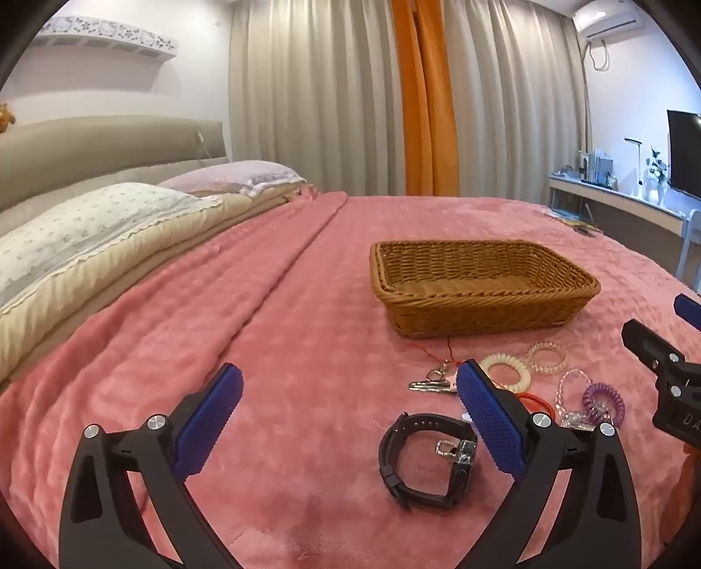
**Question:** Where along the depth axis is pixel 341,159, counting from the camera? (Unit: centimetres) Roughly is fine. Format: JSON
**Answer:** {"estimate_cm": 185}

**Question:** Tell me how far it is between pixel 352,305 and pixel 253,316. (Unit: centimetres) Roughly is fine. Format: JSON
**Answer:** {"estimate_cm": 13}

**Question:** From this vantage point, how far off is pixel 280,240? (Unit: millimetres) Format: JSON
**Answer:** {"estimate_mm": 607}

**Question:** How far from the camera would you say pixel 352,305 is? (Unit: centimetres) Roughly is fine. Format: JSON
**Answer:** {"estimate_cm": 35}

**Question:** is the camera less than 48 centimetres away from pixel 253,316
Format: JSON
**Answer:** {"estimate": true}

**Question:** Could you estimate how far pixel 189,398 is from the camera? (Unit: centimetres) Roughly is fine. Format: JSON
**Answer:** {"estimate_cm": 8}

